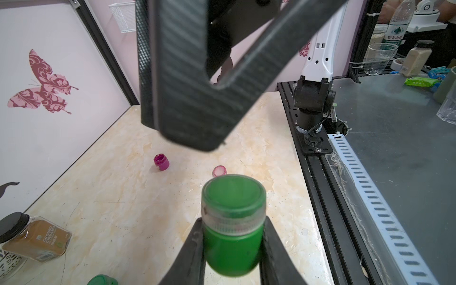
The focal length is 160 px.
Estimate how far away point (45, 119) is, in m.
0.50
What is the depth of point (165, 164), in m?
0.44
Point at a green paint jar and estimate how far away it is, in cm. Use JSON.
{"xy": [233, 249], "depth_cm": 7.1}
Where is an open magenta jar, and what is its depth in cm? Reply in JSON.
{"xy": [161, 162], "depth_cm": 43.4}
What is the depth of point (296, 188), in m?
0.35
